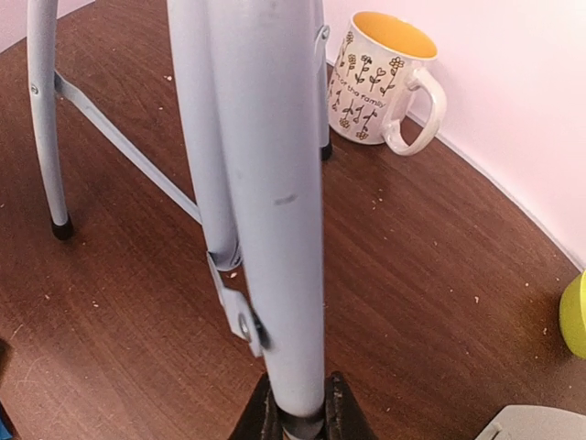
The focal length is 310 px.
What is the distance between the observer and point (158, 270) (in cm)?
22.1

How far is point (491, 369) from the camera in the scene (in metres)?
0.226

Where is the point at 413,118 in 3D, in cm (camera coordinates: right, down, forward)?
(14.8, -12.7, 36.6)

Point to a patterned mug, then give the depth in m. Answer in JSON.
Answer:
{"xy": [385, 78], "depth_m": 0.239}

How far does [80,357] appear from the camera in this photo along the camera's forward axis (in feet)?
0.577

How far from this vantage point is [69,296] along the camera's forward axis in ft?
0.638

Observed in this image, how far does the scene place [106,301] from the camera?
0.201 metres

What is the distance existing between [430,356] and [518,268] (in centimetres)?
16.1

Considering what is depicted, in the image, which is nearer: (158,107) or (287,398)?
(287,398)

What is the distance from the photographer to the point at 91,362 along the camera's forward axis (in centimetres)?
17.7

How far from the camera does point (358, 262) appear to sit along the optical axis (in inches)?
10.06

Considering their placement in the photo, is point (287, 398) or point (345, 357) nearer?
point (287, 398)

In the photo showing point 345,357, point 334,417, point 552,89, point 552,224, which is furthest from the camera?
point 552,224

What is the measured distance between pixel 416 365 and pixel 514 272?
0.166 meters

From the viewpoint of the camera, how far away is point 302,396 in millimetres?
66

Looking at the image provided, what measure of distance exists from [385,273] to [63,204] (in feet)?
0.872

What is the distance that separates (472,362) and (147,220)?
0.309m

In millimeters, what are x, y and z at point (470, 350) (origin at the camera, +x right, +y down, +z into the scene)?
(155, 119, 233)
